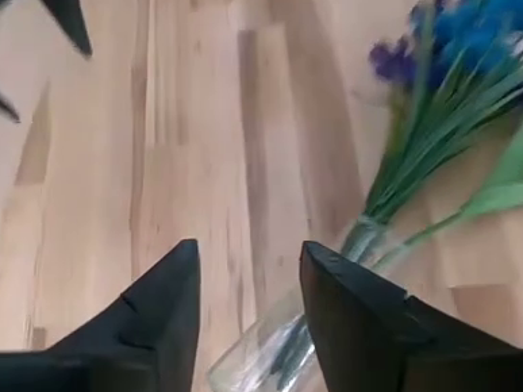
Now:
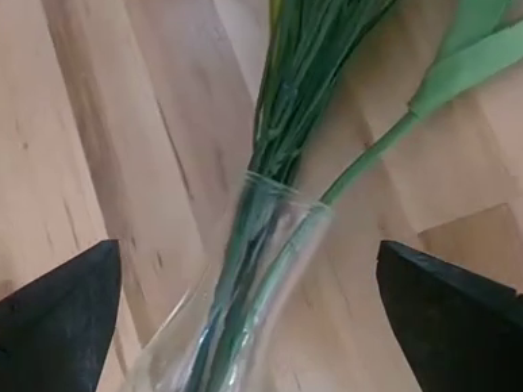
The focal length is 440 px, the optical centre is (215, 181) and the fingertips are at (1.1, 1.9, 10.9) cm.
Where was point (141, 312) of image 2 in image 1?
[261, 295]
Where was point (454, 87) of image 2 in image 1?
[489, 205]
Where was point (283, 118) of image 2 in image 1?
[388, 194]
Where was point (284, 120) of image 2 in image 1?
[388, 196]
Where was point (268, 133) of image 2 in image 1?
[378, 199]
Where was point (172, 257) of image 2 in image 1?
[289, 262]
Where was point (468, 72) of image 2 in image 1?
[498, 199]
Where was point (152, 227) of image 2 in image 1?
[280, 241]
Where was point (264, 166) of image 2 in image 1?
[372, 215]
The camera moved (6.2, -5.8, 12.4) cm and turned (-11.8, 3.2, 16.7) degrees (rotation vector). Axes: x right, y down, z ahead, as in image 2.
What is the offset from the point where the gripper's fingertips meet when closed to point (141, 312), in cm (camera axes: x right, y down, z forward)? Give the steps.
Same point in image 1: (261, 295)
Lens distortion: small
Corrected for the turn = (261, 295) rotated by (11.8, -3.2, -16.7) degrees = (252, 189)
Disparity in y = 189 - 312 = -123 px
Pixels from centre = 189 - 181 = 8 px
Depth = (focal length * move down - pixels from centre * move ahead) / disparity = (440 * (-5.8) - 8 * 12.4) / (-123) = (-2552 - 99.2) / (-123) = -2651.2 / (-123) = 21.6 cm
Right of the camera = (x - centre x) * depth / focal length = (141 - 215) * 21.6 / 440 = -3.6 cm
Down from the camera = (y - centre y) * depth / focal length = (312 - 181) * 21.6 / 440 = 6.4 cm
Offset = (right, down, depth) - fingertips = (-3.6, 6.4, 21.6) - (1.1, 1.9, 10.9) = (-4.7, 4.5, 10.7) cm
Between the fingers? no
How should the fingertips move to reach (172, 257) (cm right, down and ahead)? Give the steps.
Same point in image 1: (289, 262)
Lens distortion: small
Corrected for the turn = (289, 262) rotated by (11.8, -3.2, -16.7) degrees = (270, 151)
Disparity in y = 151 - 257 = -106 px
Pixels from centre = 151 - 181 = -30 px
Depth = (focal length * move down - pixels from centre * move ahead) / disparity = (440 * (-5.8) - (-30) * 12.4) / (-106) = (-2552 - (-372)) / (-106) = -2180 / (-106) = 20.6 cm
Right of the camera = (x - centre x) * depth / focal length = (172 - 215) * 20.6 / 440 = -2.0 cm
Down from the camera = (y - centre y) * depth / focal length = (257 - 181) * 20.6 / 440 = 3.6 cm
Offset = (right, down, depth) - fingertips = (-2.0, 3.6, 20.6) - (1.1, 1.9, 10.9) = (-3.1, 1.7, 9.7) cm
Between the fingers? no
